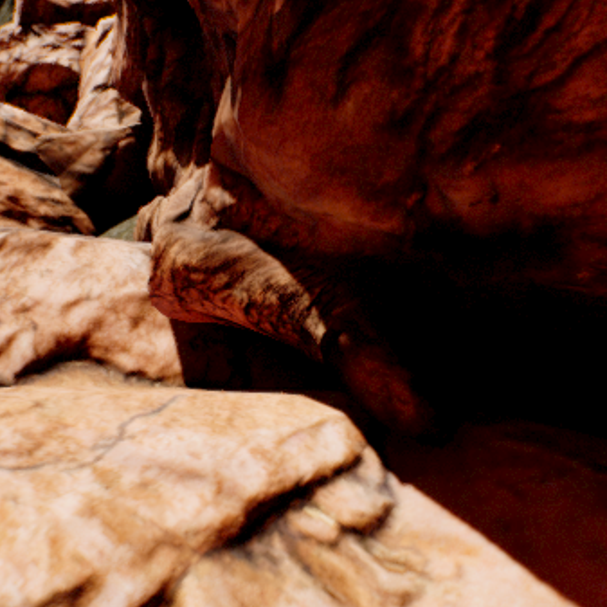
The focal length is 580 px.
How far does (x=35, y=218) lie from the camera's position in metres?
18.8

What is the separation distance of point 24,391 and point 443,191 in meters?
8.23

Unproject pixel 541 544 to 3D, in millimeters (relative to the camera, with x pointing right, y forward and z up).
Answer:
(2319, 5743, -2356)

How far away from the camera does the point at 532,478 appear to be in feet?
20.6

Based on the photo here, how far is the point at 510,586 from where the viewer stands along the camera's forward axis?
564 centimetres

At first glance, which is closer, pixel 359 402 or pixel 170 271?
pixel 359 402

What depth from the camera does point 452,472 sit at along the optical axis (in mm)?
7073

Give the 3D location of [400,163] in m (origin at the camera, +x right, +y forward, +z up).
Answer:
(1.17, 6.96, 1.70)

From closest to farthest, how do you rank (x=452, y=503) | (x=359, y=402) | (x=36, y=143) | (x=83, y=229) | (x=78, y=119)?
(x=452, y=503) < (x=359, y=402) < (x=83, y=229) < (x=36, y=143) < (x=78, y=119)

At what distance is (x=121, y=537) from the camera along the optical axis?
21.1 feet

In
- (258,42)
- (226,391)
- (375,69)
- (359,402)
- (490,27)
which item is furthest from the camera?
(226,391)

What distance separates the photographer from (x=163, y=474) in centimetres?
726

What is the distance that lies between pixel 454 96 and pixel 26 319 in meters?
9.95

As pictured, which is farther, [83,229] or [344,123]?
[83,229]

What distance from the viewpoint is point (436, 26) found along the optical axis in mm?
5758

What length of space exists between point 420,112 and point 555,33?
157cm

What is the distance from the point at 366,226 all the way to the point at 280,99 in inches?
78.6

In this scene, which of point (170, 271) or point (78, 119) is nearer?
point (170, 271)

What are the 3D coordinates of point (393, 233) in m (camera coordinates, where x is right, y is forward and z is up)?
(1.18, 7.61, 0.93)

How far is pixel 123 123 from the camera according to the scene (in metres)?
25.0

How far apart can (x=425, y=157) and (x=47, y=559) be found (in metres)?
6.10

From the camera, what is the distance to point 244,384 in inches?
430

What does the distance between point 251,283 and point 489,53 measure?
196 inches
